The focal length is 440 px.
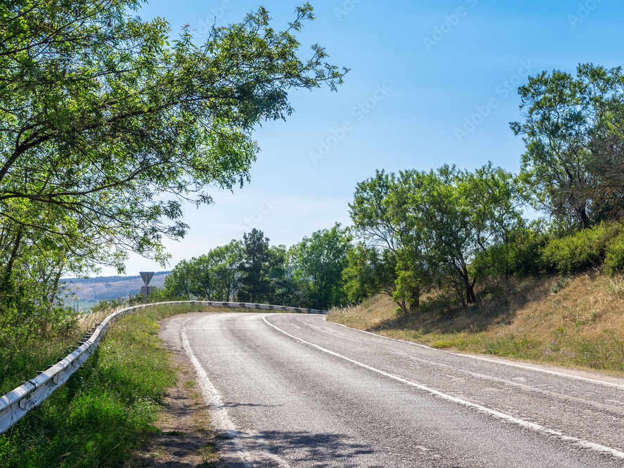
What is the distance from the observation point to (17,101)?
6308 mm

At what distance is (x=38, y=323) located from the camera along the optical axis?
10.0 m

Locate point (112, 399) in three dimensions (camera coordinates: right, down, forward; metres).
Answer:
(-2.95, 2.43, 6.44)

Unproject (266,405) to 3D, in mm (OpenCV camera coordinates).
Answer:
(-745, 2814, 7238)

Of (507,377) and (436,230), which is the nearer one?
(507,377)

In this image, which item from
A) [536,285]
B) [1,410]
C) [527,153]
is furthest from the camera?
[527,153]

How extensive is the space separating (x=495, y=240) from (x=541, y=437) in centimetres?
1867

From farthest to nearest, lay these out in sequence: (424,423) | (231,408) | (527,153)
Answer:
(527,153) > (231,408) > (424,423)

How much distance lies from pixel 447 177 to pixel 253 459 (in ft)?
108

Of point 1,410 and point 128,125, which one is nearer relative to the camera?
point 1,410

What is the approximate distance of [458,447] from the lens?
16.4 ft

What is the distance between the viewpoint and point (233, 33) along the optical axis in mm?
6465

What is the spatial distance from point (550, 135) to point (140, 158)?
26170 millimetres

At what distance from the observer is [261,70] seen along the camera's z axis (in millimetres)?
6702

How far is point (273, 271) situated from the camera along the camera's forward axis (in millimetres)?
78600

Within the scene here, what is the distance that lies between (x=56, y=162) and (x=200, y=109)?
2.40m

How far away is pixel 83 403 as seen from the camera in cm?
583

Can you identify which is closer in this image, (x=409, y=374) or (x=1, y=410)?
(x=1, y=410)

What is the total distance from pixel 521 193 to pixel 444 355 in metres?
17.4

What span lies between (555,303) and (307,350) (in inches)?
405

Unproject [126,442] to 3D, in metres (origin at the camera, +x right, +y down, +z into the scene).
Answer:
(-2.21, 2.47, 5.19)

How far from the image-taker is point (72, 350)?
24.5ft

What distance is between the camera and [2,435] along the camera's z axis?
4.36 meters
